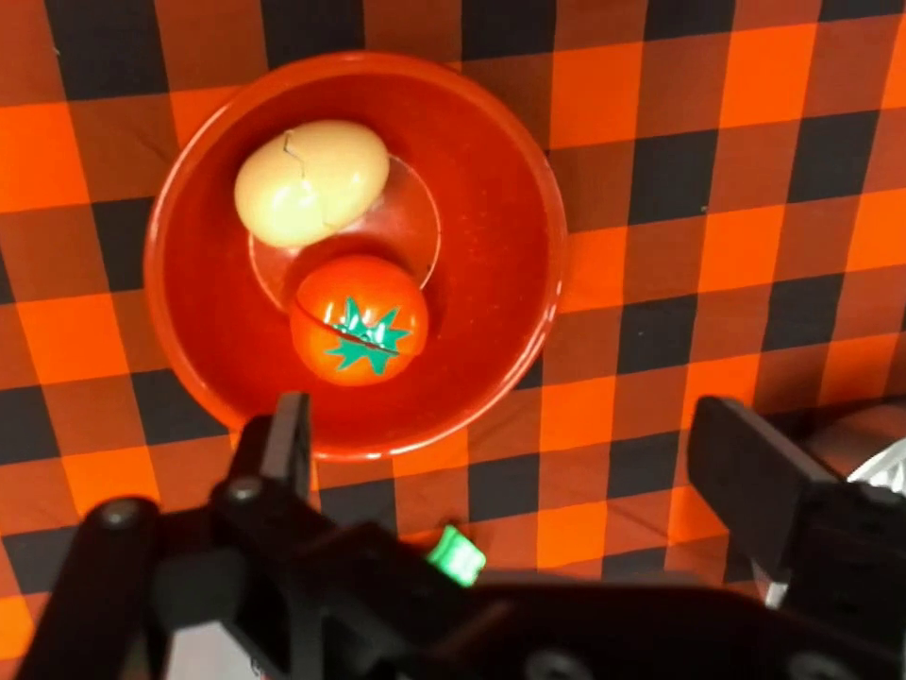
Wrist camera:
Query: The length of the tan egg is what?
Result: In real life, the tan egg is about 0.064 m long.
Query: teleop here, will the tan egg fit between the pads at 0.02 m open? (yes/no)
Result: No.
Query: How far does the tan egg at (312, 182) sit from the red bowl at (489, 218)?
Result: The segment joining the red bowl and the tan egg has a length of 0.079 m.
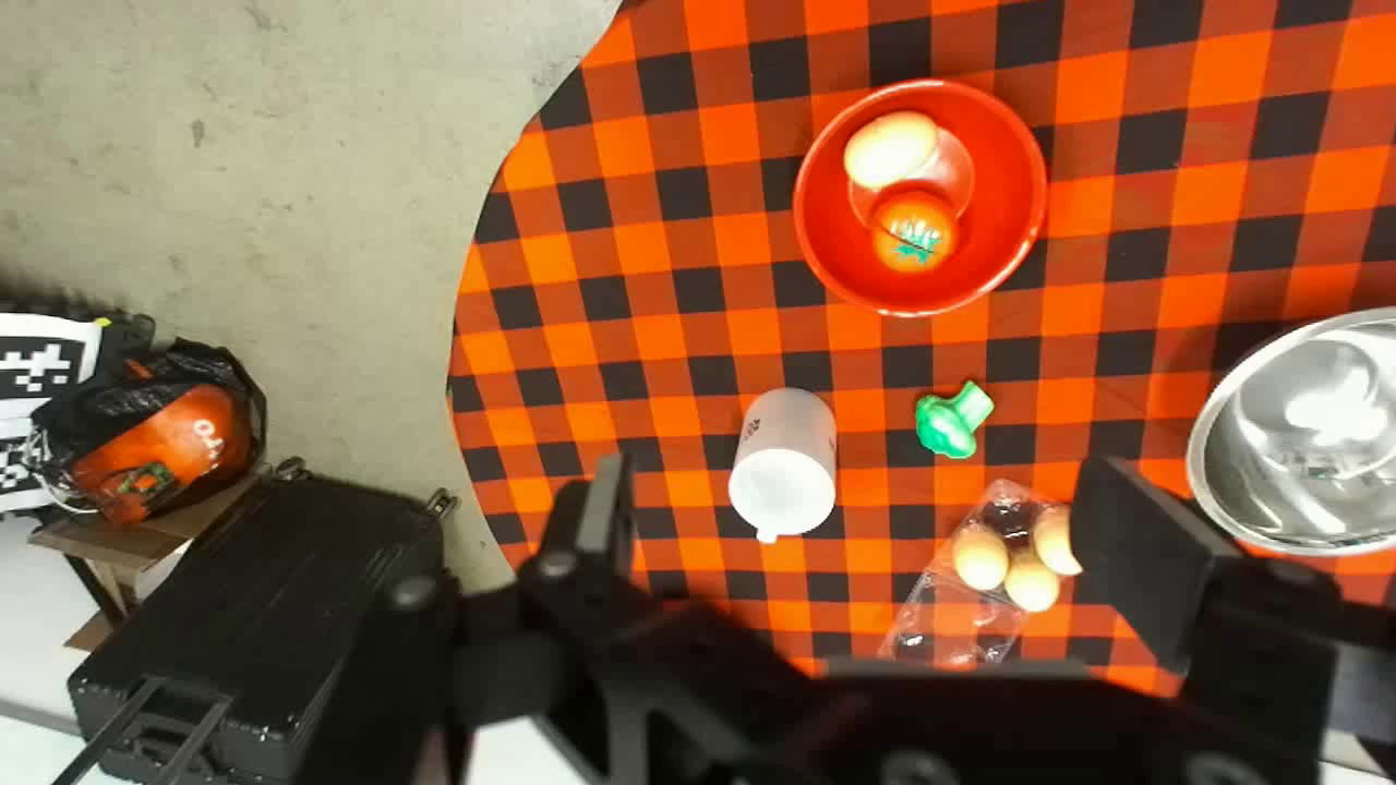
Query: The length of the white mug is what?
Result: In real life, the white mug is about 0.130 m long.
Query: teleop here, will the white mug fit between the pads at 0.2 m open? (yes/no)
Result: Yes.
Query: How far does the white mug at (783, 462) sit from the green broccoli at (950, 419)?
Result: The segment joining the green broccoli and the white mug has a length of 0.148 m.
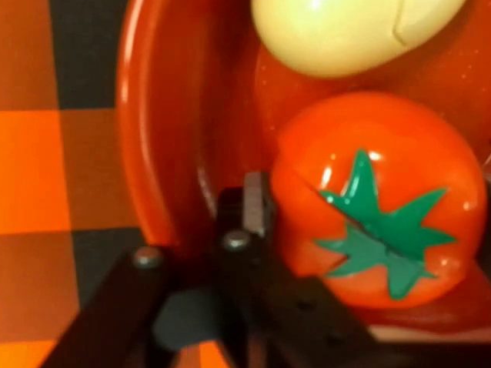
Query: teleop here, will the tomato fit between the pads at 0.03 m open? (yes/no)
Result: No.
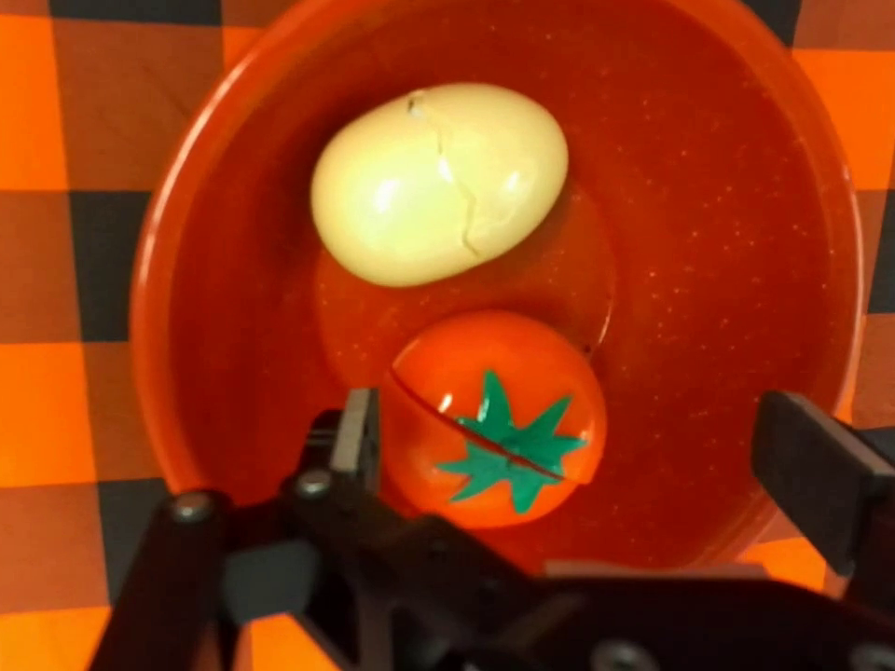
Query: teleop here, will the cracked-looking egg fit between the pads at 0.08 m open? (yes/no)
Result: Yes.
